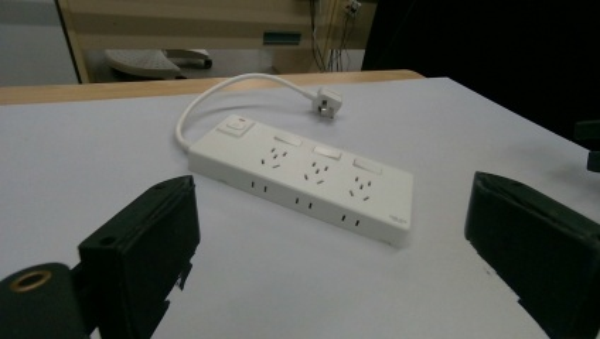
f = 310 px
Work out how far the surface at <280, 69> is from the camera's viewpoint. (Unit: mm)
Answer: 2230 mm
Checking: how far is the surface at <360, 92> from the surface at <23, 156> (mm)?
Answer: 456 mm
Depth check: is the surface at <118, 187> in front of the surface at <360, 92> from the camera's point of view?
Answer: yes
